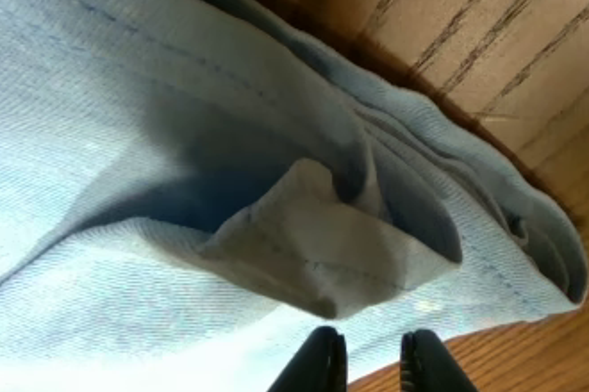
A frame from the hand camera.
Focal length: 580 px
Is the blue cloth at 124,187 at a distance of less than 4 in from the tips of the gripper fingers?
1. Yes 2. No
1
